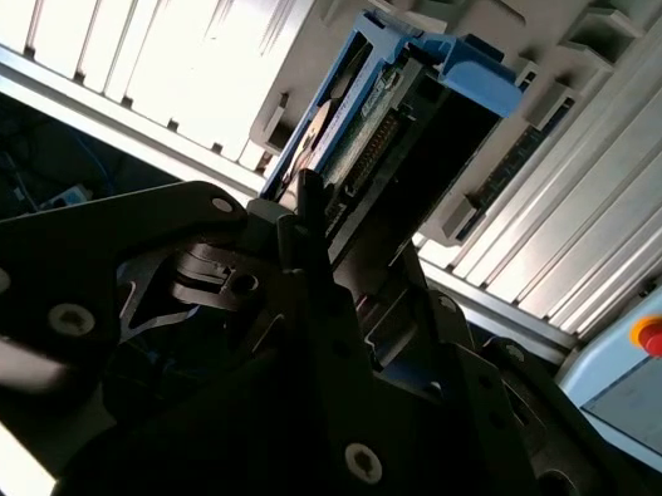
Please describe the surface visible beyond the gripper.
It is a silvery, metallic-looking surface with long parallel grooves.

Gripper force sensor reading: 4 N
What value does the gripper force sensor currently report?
The gripper force sensor reports 4 N.

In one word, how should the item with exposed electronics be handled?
Carefully

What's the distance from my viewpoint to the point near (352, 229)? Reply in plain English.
That's 127 millimeters.

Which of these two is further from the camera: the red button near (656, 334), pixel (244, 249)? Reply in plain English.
the red button near (656, 334)

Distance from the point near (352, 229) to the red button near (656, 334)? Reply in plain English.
I get 435 millimeters.

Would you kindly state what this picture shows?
The picture shows a dark robotic gripper in front of a blue-framed device with an exposed circuit board, set against a grey fixture and a grooved metallic surface.

